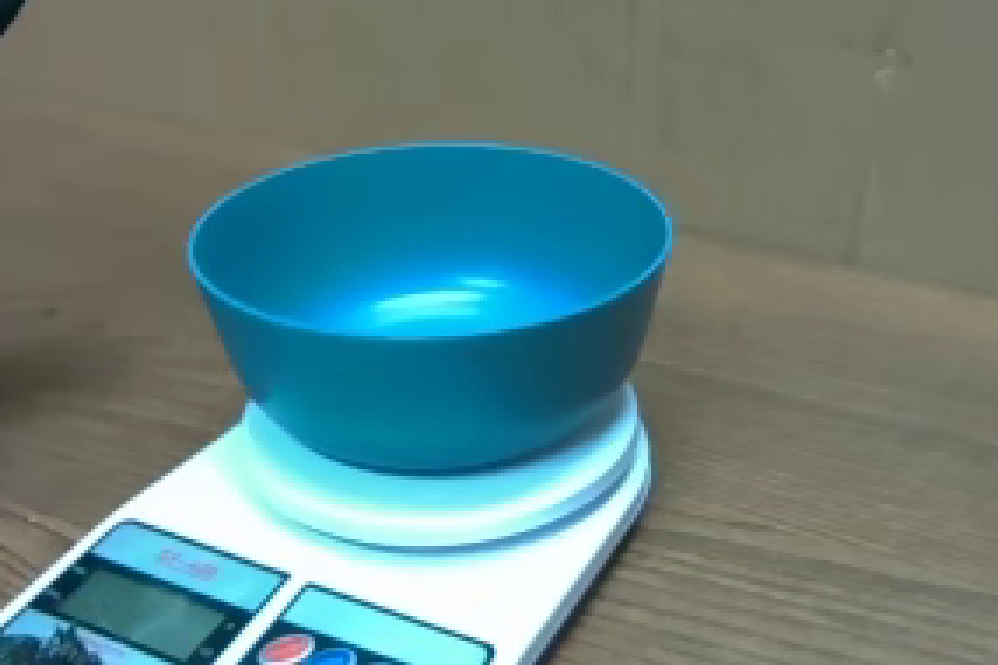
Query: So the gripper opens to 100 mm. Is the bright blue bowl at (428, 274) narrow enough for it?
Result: no
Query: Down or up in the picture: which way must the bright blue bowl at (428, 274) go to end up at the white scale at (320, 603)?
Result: down
